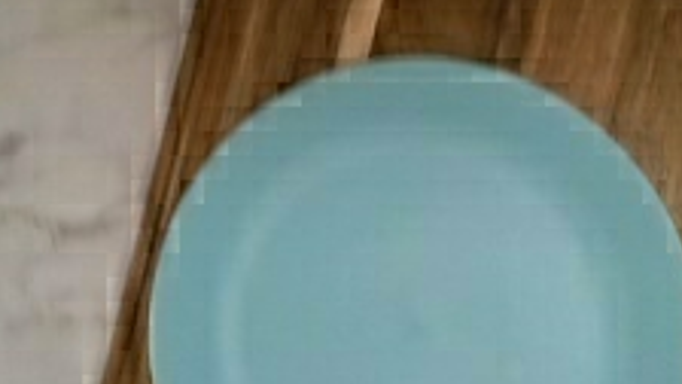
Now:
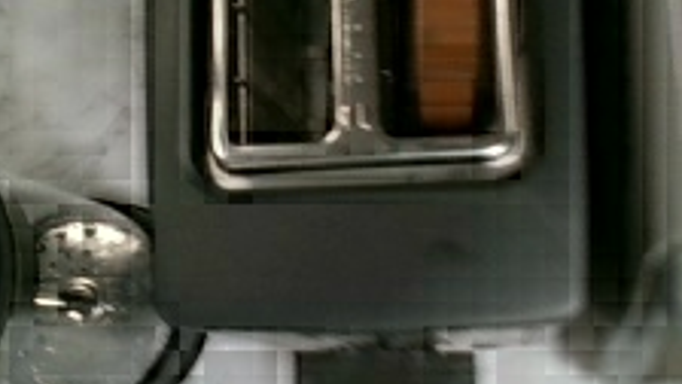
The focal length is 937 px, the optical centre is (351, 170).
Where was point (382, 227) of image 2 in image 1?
out of view
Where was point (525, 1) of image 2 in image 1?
out of view
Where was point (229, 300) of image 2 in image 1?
out of view
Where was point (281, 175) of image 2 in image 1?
out of view
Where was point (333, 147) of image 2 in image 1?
out of view
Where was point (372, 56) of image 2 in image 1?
out of view
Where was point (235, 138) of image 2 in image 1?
out of view
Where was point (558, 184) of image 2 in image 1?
out of view
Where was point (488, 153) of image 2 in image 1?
out of view
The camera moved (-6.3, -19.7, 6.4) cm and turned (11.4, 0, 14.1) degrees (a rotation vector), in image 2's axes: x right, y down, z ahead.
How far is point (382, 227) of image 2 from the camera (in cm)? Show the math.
Same point in image 1: out of view, so can't triangulate
Depth ≈ 27.5 cm
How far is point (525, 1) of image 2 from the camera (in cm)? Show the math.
Same point in image 1: out of view, so can't triangulate
Depth ≈ 27.7 cm
